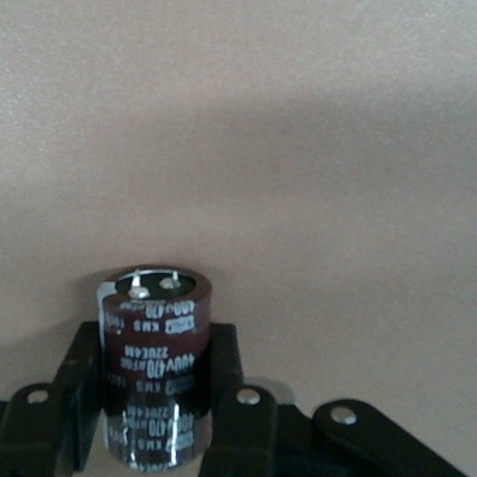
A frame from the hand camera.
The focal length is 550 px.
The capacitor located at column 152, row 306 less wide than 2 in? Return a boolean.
True
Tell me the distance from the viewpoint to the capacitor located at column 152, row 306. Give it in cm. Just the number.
12.8
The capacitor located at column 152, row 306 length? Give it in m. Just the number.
0.051
